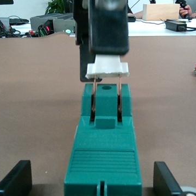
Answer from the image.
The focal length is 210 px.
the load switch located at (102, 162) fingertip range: 4.2 centimeters
